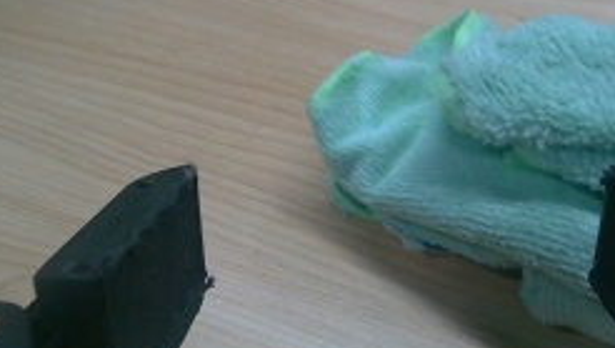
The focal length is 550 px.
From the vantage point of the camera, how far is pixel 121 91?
28.9 cm

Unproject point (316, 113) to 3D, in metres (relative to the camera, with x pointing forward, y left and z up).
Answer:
(0.199, -0.004, 0.022)

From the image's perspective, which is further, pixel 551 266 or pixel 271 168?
pixel 271 168

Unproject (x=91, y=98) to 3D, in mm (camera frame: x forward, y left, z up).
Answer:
(288, 110, 39)

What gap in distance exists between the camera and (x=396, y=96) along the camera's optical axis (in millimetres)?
198

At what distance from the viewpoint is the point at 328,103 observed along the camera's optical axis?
19.9cm

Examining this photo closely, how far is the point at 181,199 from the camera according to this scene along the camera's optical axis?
8.6cm

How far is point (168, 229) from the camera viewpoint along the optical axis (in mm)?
82

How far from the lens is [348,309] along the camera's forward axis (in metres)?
0.175

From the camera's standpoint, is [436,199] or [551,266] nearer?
[551,266]

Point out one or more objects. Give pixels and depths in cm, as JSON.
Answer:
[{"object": "green cloth", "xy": [521, 138], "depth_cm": 15.0}]

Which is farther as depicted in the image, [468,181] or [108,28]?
[108,28]

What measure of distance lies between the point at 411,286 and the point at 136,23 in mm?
250

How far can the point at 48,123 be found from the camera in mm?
278

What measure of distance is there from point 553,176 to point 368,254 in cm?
6.8

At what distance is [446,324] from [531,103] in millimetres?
71

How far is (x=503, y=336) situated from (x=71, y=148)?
8.07 inches

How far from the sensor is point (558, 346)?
154mm
